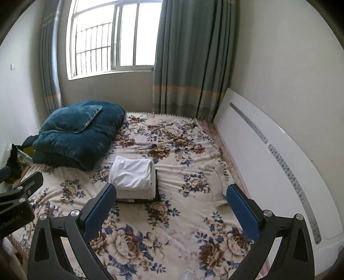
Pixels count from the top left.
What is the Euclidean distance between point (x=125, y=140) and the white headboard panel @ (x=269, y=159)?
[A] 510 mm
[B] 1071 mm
B
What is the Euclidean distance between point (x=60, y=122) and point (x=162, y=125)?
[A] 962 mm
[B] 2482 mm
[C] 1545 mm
A
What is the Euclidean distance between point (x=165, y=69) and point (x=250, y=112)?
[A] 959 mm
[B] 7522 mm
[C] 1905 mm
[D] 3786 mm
A
